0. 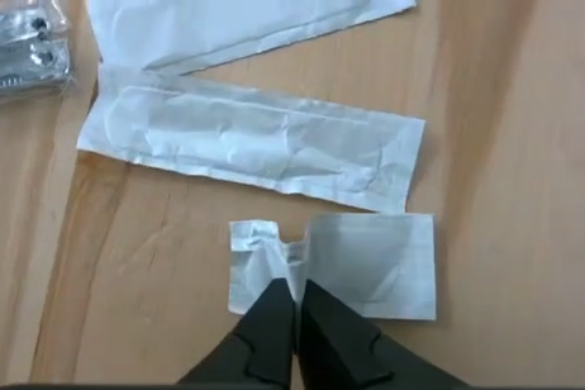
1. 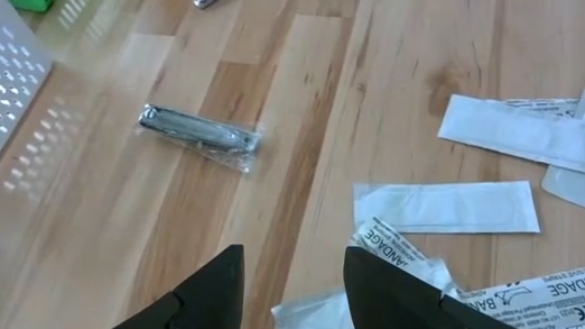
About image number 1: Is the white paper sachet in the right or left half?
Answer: right
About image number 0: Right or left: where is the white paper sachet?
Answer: left
